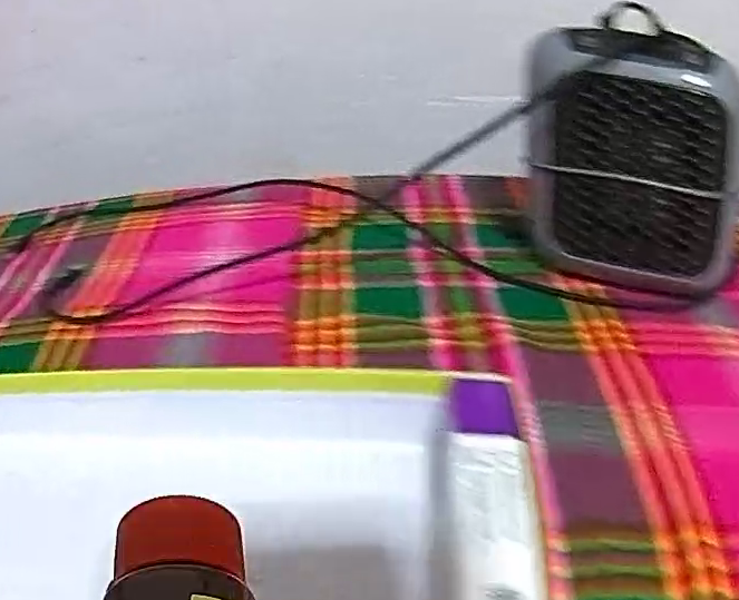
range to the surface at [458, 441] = 20.8 cm
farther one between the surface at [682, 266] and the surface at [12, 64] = the surface at [12, 64]
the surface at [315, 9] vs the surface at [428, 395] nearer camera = the surface at [428, 395]
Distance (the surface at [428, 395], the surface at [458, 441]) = 4.0 cm
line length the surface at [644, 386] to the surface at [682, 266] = 8.5 cm
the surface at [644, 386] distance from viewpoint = 29.2 cm
